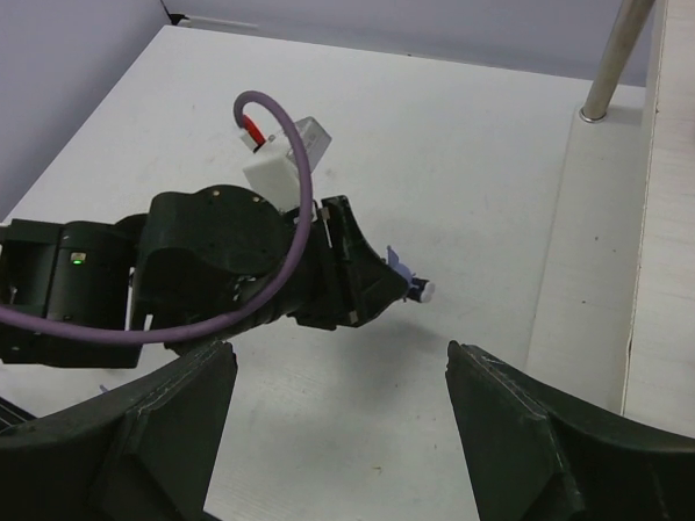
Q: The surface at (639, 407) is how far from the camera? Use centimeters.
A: 13.3 centimeters.
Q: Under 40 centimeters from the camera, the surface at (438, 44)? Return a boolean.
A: False
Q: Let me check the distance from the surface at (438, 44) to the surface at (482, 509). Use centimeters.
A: 76.7 centimeters.
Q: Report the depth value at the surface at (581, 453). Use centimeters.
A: 6.4 centimeters.
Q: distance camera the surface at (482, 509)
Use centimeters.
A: 10.9 centimeters.
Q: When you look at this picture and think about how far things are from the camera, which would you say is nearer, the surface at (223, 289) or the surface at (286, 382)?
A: The surface at (223, 289).
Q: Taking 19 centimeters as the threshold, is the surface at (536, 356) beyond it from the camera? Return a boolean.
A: True
